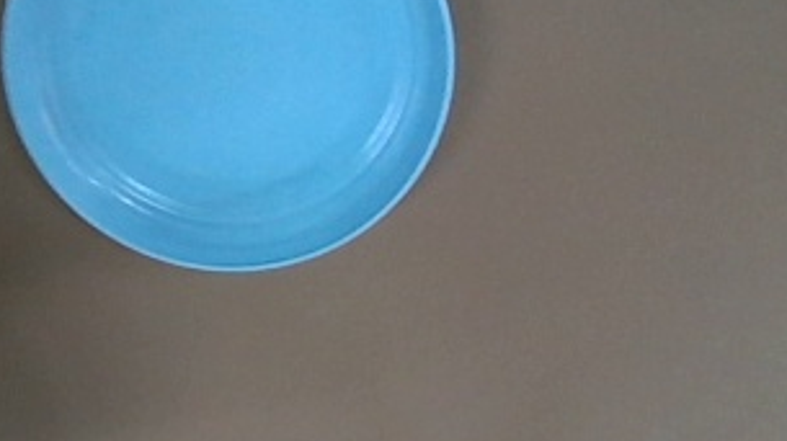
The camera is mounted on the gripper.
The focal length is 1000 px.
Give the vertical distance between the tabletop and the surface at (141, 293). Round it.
0 centimetres.
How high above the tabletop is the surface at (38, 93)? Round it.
2 centimetres.
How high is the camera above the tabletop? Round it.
45 centimetres.
